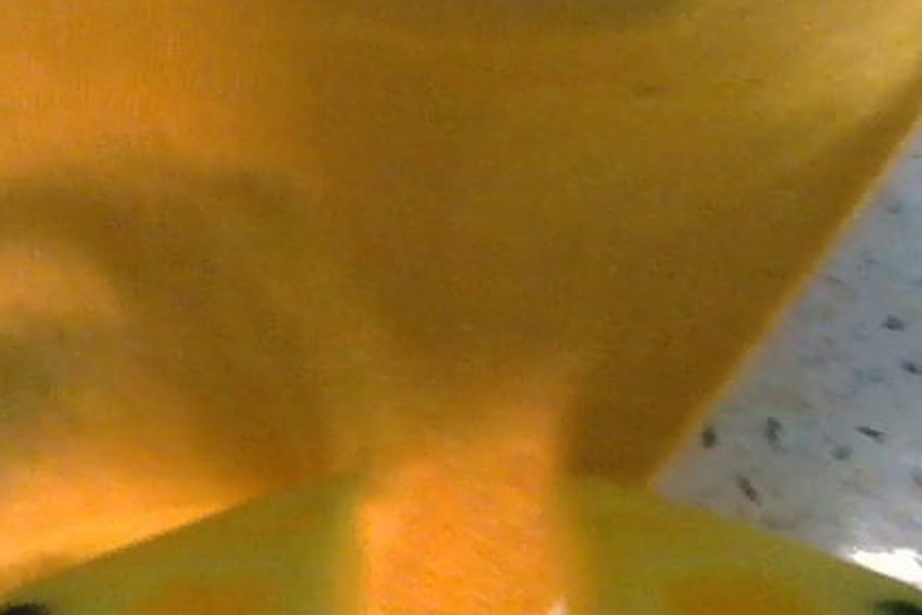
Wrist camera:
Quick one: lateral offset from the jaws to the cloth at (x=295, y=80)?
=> Just about 1.5 centimeters left.
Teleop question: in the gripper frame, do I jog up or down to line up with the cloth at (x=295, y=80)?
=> It's up.
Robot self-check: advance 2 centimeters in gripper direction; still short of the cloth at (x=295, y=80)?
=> no
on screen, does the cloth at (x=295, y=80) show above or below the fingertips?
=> The cloth at (x=295, y=80) appears above the fingertips in the picture.
